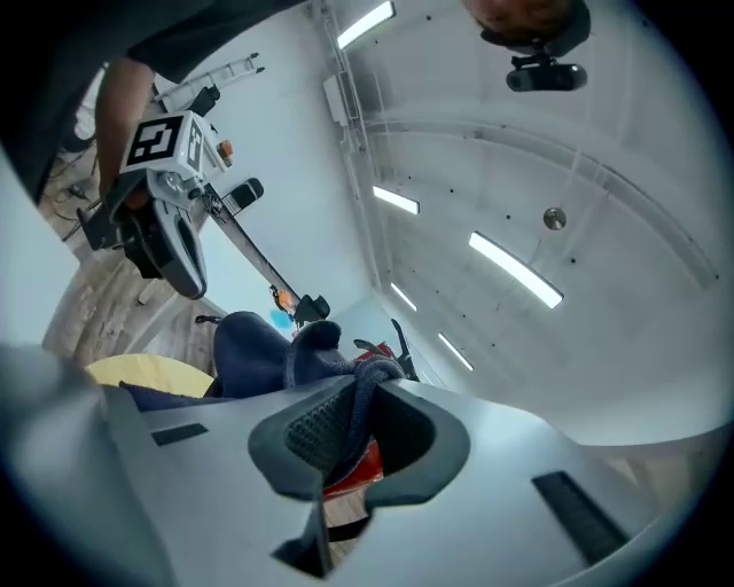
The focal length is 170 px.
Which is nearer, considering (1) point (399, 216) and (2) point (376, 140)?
(2) point (376, 140)

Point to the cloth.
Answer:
(287,358)

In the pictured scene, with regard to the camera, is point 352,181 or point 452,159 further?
point 352,181

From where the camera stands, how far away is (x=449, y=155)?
218.9cm

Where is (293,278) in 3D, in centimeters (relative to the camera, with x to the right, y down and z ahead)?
(-205.3, -41.0, 485.4)

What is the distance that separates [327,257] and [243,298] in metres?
4.41

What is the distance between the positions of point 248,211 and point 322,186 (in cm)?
181.5

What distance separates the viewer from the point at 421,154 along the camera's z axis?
2603 millimetres

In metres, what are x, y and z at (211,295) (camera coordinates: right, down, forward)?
(-0.554, 0.012, 0.514)

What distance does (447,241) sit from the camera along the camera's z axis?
3488mm

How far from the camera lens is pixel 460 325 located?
4598mm

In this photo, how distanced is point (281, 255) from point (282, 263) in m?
0.24

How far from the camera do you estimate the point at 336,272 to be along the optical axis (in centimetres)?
551.8

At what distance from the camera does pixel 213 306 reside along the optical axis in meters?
0.52

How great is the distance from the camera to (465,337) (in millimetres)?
4602

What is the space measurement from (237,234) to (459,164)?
4.56 meters

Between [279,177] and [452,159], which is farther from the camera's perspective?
[279,177]

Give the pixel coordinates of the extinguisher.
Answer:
[369,463]

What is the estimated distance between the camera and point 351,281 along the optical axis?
605.0 cm
